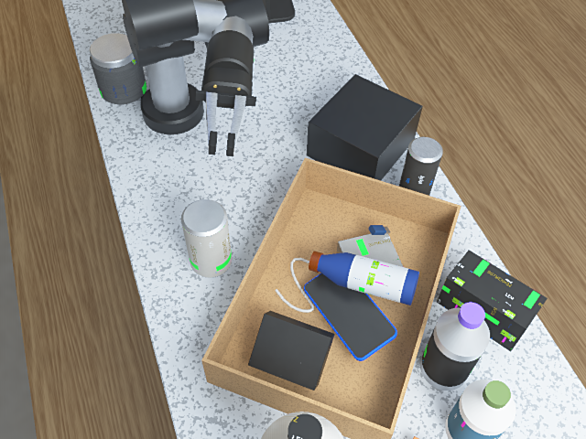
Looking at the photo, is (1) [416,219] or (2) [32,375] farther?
(2) [32,375]

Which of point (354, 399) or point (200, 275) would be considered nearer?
point (354, 399)

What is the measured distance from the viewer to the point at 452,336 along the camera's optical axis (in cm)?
80.0

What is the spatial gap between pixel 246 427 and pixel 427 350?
0.27m

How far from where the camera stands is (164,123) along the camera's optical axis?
1144mm

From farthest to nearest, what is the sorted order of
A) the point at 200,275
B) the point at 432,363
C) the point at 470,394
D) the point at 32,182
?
the point at 32,182
the point at 200,275
the point at 432,363
the point at 470,394

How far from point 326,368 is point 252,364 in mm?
108

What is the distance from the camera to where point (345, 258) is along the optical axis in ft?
3.02

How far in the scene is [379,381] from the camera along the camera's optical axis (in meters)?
0.90

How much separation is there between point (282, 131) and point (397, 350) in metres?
0.47

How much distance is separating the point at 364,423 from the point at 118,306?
998 mm

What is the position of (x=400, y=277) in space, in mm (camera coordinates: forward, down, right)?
(894, 81, 150)

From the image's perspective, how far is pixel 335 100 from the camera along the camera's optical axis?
1.11 meters

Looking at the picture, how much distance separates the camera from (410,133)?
1125mm

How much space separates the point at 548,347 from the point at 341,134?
0.46 m

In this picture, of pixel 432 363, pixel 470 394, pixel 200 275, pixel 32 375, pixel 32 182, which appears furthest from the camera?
pixel 32 182

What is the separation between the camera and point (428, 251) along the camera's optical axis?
1029mm

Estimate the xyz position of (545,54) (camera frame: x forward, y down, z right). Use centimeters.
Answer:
(223.9, -57.8, 88.2)

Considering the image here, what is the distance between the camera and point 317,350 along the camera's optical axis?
0.86 metres

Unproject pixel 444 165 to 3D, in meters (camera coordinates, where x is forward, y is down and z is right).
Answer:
(1.930, -0.161, 0.457)

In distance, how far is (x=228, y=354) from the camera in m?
0.92

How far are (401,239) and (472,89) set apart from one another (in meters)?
1.25
